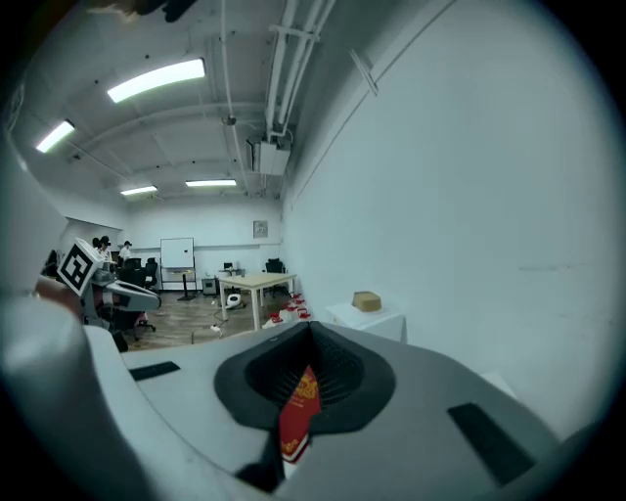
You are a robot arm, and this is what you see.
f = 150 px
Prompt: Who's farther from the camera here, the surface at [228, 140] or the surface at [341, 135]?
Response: surface at [228, 140]

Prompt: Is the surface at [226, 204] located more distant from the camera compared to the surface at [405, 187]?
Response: yes

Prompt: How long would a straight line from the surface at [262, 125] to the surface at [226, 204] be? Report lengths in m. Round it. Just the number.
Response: 3.1

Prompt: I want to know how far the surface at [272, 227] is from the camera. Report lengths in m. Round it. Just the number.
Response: 4.8

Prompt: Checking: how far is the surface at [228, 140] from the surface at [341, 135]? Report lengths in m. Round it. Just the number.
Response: 2.7

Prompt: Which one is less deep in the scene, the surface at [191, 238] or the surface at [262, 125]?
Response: surface at [262, 125]

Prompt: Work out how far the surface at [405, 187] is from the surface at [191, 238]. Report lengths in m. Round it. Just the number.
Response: 5.4

